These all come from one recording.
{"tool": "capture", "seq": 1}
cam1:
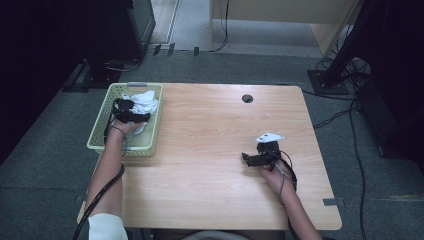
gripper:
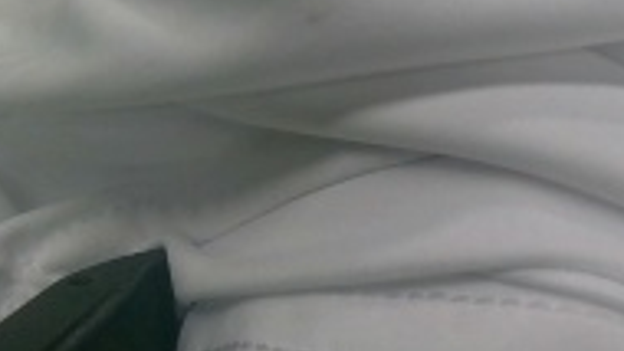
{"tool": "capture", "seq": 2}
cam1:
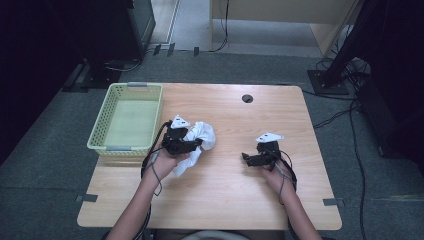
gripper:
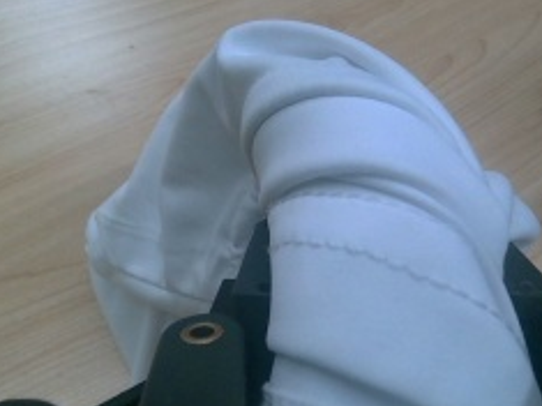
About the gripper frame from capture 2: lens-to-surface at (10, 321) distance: 19.9 centimetres
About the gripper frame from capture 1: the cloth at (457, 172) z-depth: 6.7 centimetres
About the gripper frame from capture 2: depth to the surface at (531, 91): 29.7 centimetres
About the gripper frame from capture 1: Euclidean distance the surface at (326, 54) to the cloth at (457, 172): 1.6 centimetres
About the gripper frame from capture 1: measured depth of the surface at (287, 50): 6.8 centimetres
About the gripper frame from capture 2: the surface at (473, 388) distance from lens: 6.2 centimetres
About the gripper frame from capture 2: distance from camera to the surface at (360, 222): 7.5 centimetres
